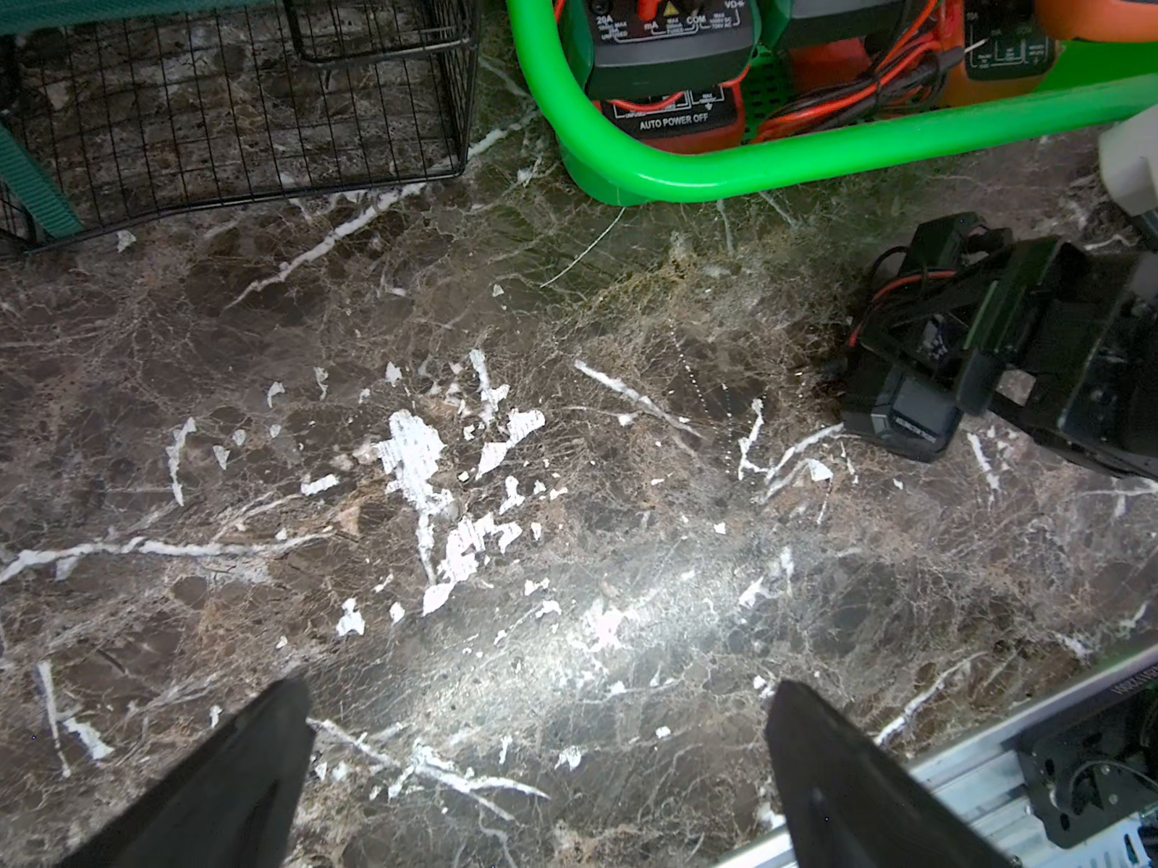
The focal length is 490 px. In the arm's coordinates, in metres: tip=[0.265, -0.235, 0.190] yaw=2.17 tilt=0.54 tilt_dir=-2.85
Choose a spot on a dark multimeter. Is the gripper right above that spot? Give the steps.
Dark multimeter: pixel (637, 46)
Where the gripper would land: (481, 545)
Error right in the picture ≈ 0.056 m
Error up in the picture ≈ 0.197 m
Picture right, in the arm's axes = (cos(yaw), sin(yaw)) = (cos(2.17), sin(2.17)) = (-0.564, 0.826)
Picture up, in the arm's axes = (-sin(yaw), cos(yaw)) = (-0.826, -0.564)
Move = error right × picture right + error up × picture up = 0.056 × (-0.564, 0.826) + 0.197 × (-0.826, -0.564) = (-0.194, -0.065) m
Goal = tip + move = (0.265, -0.235) + (-0.194, -0.065) = (0.071, -0.300) m
Distance to move = √((-0.194)² + (-0.065)²) = 0.205 m
Lined up (within 0.02 m)? 0.205 ≥ 0.02, so no
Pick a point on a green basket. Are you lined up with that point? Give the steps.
Green basket: pixel (1111, 92)
Where the gripper would land: (481, 545)
Error right in the picture ≈ 0.262 m
Error up in the picture ≈ 0.190 m
Picture right, in the arm's axes = (cos(yaw), sin(yaw)) = (cos(2.17), sin(2.17)) = (-0.564, 0.826)
Picture up, in the arm's axes = (-sin(yaw), cos(yaw)) = (-0.826, -0.564)
Move = error right × picture right + error up × picture up = 0.262 × (-0.564, 0.826) + 0.190 × (-0.826, -0.564) = (-0.305, 0.109) m
Goal = tip + move = (0.265, -0.235) + (-0.305, 0.109) = (-0.040, -0.126) m
Distance to move = √((-0.305)² + 0.109²) = 0.324 m
Lined up (within 0.02 m)? 0.324 ≥ 0.02, so no
